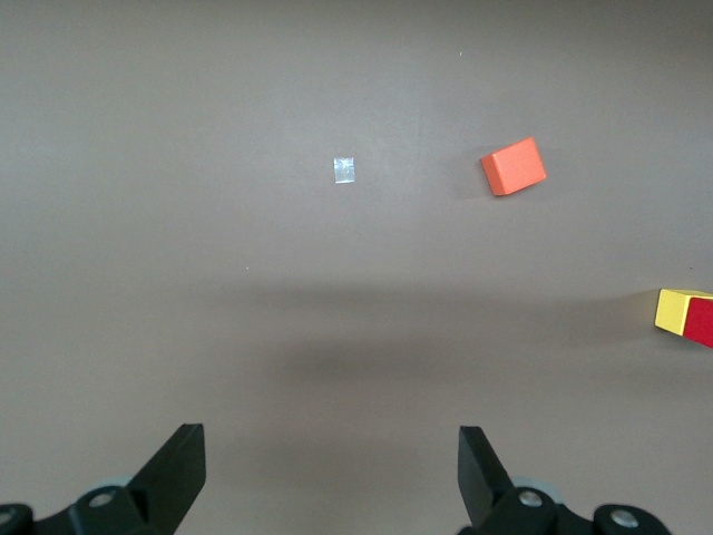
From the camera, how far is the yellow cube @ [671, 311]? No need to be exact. The yellow cube @ [671, 311] sits about 21 in away.
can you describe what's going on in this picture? two black gripper fingers reach in from the bottom over a plain, mostly empty grey surface. there's an orange block toward the upper right, a yellow and red block cut off at the right edge, and a small shiny silvery square near the upper middle. soft shadows stretch across the middle.
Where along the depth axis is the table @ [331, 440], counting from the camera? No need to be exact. Roughly 23 in.
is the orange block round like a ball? no, the orange block is box-shaped with flat faces and straight edges.
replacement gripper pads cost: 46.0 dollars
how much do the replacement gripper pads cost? the replacement gripper pads cost 46.0 dollars.
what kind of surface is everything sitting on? a plain grey surface
